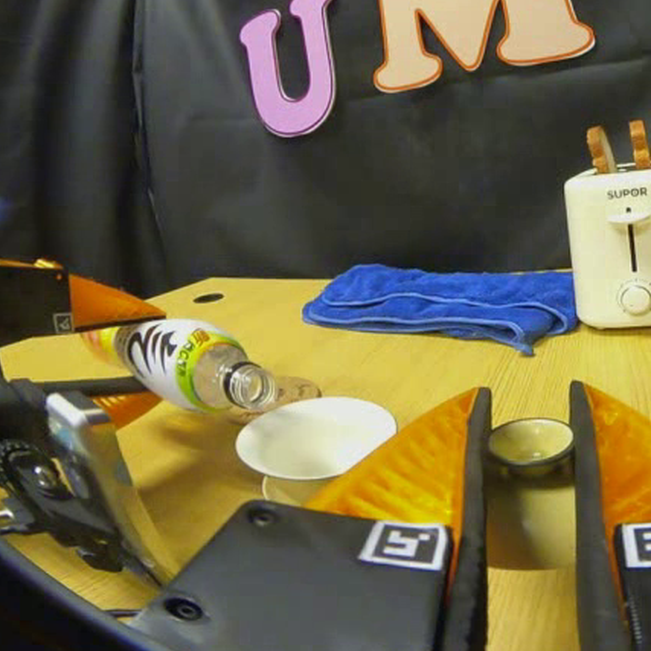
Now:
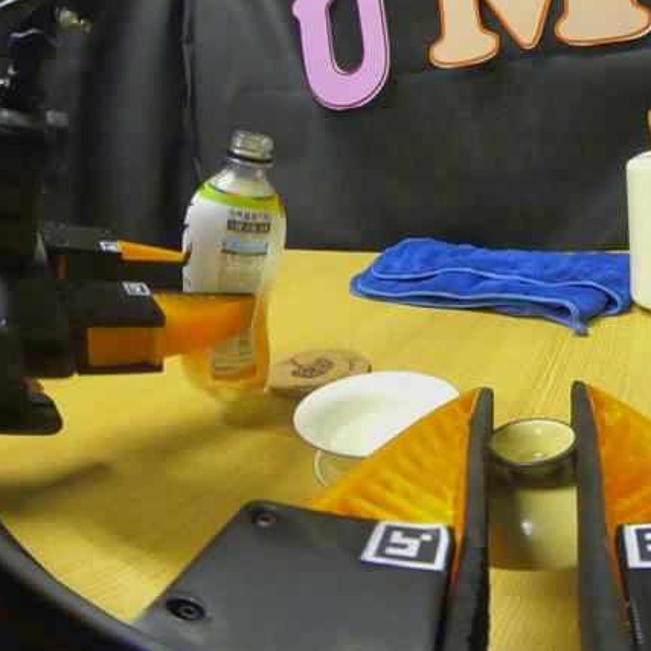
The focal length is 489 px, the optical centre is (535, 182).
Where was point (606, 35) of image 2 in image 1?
[547, 54]
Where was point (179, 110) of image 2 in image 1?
[131, 139]
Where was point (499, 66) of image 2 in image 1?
[442, 89]
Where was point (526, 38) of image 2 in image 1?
[469, 60]
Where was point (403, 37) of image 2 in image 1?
[347, 63]
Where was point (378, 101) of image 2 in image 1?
[325, 128]
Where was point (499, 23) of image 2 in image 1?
[441, 46]
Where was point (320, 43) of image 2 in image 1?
[268, 70]
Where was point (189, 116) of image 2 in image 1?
[142, 145]
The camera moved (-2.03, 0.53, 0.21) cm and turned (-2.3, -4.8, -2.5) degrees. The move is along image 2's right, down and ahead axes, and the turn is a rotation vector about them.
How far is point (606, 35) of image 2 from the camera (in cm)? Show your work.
Same point in image 1: (547, 54)
Lens distortion: too large to triangulate
Depth by eye ~ 73.3 cm
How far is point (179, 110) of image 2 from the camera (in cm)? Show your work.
Same point in image 1: (131, 139)
Lens distortion: too large to triangulate
Depth by eye ~ 100.7 cm
